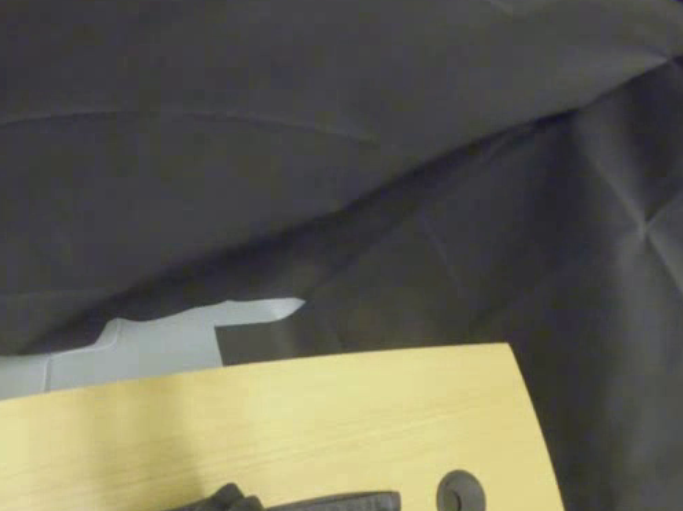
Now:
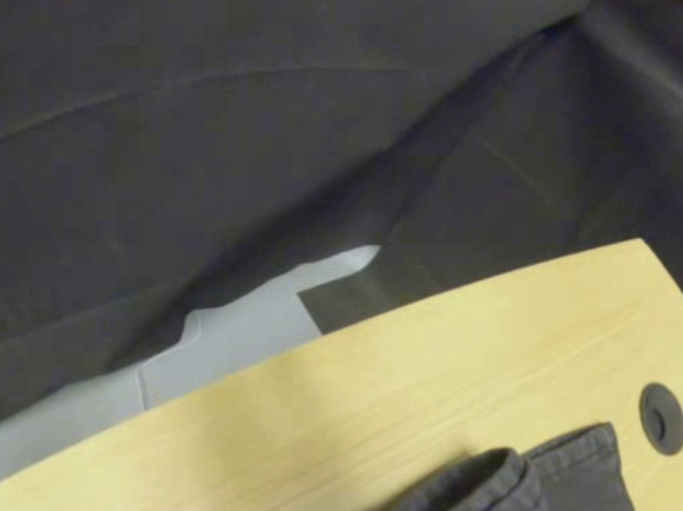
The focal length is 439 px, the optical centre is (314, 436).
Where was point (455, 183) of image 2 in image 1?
[389, 258]
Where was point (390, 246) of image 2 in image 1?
[313, 303]
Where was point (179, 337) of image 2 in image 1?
[96, 339]
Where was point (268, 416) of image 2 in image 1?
[111, 425]
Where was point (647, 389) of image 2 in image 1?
[452, 474]
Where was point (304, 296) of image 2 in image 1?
[219, 330]
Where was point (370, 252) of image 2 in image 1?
[294, 304]
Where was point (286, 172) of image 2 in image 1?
[236, 215]
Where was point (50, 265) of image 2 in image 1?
[6, 245]
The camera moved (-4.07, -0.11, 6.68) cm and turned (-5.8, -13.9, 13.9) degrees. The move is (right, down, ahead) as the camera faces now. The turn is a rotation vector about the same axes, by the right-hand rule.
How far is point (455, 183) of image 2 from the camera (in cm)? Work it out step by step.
Match in image 1: (389, 258)
Lens distortion: too large to triangulate
Estimated depth ≈ 71.2 cm
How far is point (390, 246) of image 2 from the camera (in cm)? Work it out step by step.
Match in image 1: (313, 303)
Lens distortion: too large to triangulate
Estimated depth ≈ 98.0 cm
